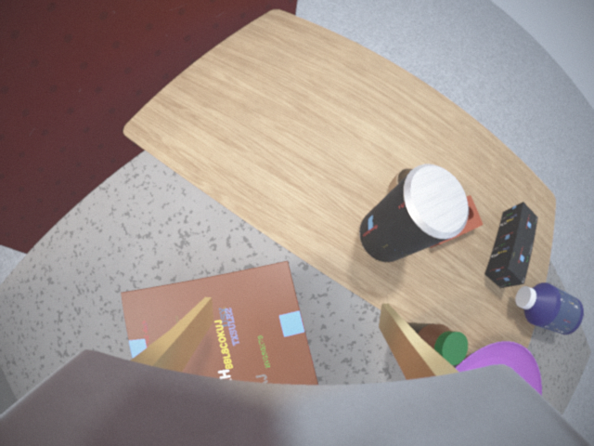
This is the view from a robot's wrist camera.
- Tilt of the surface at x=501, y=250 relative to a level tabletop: 90 degrees
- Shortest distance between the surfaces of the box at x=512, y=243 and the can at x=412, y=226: 0.132 m
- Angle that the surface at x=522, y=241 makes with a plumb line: 90 degrees
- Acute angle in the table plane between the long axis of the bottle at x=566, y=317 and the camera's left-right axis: 20 degrees
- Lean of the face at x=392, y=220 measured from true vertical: 0 degrees
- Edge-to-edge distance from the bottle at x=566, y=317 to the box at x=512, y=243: 0.018 m
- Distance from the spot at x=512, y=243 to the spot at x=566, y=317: 0.158 m
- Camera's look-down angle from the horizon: 72 degrees
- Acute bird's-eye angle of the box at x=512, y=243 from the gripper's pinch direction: 57 degrees
